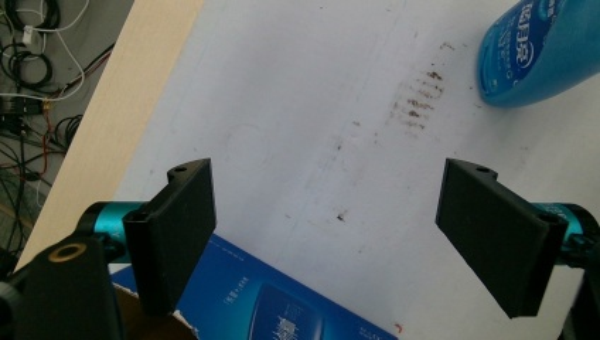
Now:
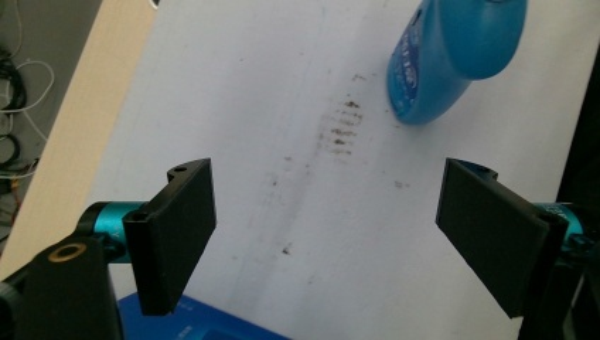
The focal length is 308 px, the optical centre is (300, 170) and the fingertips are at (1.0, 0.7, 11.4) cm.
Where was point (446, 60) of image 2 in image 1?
[596, 41]
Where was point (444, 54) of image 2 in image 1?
[596, 35]
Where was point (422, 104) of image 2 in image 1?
[527, 86]
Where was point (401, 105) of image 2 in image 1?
[494, 84]
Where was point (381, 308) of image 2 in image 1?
[427, 286]
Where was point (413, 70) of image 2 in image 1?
[531, 47]
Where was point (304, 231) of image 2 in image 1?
[362, 200]
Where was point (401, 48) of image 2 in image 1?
[515, 20]
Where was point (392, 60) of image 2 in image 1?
[493, 31]
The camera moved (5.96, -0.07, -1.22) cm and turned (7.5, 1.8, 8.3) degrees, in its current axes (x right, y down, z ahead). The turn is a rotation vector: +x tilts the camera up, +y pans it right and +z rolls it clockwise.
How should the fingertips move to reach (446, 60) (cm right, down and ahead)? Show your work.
Match in image 1: (596, 41)
Lens distortion: small
With the camera's turn undone = (596, 41) rotated by (-7.5, -1.8, -8.3) degrees = (547, 52)
Parallax in x = 547 - 446 = 101 px
Pixels from centre = 547 - 300 = 247 px
Depth = (focal length * move right - pixels from centre * move ahead) / parallax = (308 * 5.96 - 247 * (-1.22)) / 101 = (1835.68 - (-301.34)) / 101 = 2137.02 / 101 = 21.2 cm
Right of the camera = (x - centre x) * depth / focal length = (446 - 300) * 21.2 / 308 = 10.0 cm
Down from the camera = (y - centre y) * depth / focal length = (60 - 170) * 21.2 / 308 = -7.6 cm
Offset = (right, down, depth) - fingertips = (10.0, -7.6, 21.2) - (1.0, 0.7, 11.4) = (9.0, -8.3, 9.8) cm
Between the fingers? no
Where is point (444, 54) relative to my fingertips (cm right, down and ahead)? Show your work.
Match in image 1: (596, 35)
Lens distortion: small
With the camera's turn undone = (596, 35) rotated by (-7.5, -1.8, -8.3) degrees = (545, 47)
Parallax in x = 545 - 444 = 101 px
Pixels from centre = 545 - 300 = 245 px
Depth = (focal length * move right - pixels from centre * move ahead) / parallax = (308 * 5.96 - 245 * (-1.22)) / 101 = (1835.68 - (-298.9)) / 101 = 2134.58 / 101 = 21.1 cm
Right of the camera = (x - centre x) * depth / focal length = (444 - 300) * 21.1 / 308 = 9.9 cm
Down from the camera = (y - centre y) * depth / focal length = (54 - 170) * 21.1 / 308 = -7.9 cm
Offset = (right, down, depth) - fingertips = (9.9, -7.9, 21.1) - (1.0, 0.7, 11.4) = (8.9, -8.6, 9.7) cm
Between the fingers? no
